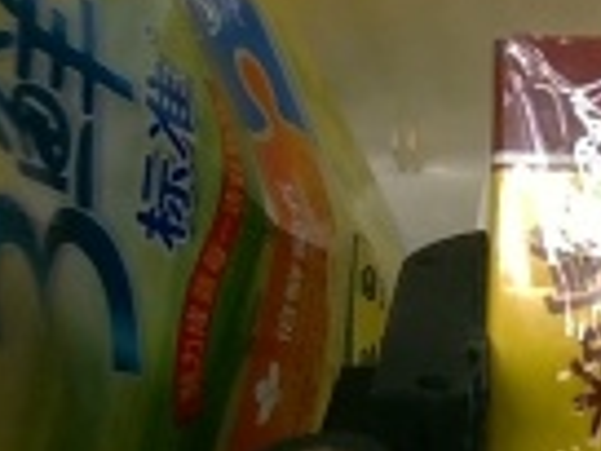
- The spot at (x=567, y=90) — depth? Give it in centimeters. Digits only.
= 8.7
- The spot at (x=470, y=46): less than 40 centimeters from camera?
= yes
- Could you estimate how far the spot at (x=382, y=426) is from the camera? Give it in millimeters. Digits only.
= 77
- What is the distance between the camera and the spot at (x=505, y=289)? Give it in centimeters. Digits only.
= 8.6
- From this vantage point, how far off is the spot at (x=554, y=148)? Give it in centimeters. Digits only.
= 8.7
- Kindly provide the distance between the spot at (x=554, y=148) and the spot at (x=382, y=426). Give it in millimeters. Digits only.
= 30
